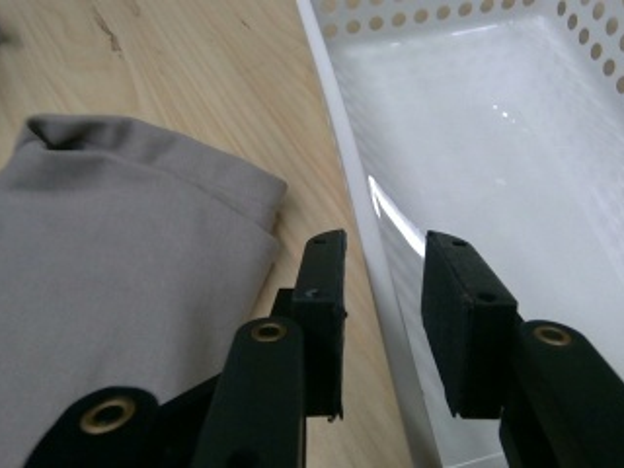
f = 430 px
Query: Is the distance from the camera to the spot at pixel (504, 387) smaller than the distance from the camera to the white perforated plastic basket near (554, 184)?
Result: Yes.
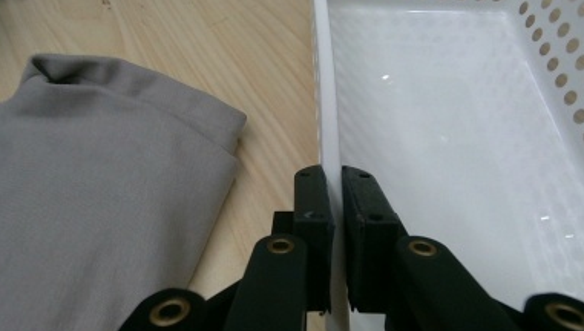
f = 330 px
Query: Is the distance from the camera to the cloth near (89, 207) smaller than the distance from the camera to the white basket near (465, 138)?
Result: Yes.
